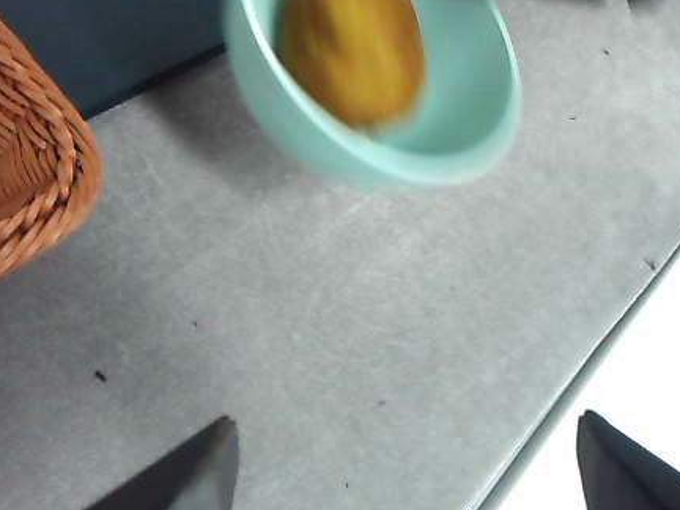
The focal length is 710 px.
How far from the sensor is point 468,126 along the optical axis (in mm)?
334

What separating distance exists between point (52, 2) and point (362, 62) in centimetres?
15.3

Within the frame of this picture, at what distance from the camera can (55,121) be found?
10.44 inches

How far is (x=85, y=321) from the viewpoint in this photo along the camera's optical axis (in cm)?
30.5

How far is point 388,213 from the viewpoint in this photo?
1.232 ft

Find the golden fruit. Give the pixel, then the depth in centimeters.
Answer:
(353, 41), 30.6 centimeters

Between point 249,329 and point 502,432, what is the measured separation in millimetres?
136

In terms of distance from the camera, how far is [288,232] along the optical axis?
35.2 cm

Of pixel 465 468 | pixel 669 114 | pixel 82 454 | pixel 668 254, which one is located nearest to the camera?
pixel 82 454

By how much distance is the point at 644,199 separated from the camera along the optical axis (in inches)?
17.66

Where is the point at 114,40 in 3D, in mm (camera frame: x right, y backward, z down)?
(-106, -354, -102)

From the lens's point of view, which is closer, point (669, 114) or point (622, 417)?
point (622, 417)

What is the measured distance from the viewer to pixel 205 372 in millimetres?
314

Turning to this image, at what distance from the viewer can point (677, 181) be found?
466 millimetres

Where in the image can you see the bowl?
(461, 151)

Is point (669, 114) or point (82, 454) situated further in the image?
point (669, 114)

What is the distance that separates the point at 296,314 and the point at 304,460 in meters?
0.07

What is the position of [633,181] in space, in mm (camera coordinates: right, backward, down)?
(191, -451, -48)

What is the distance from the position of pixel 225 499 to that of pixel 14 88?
0.21m
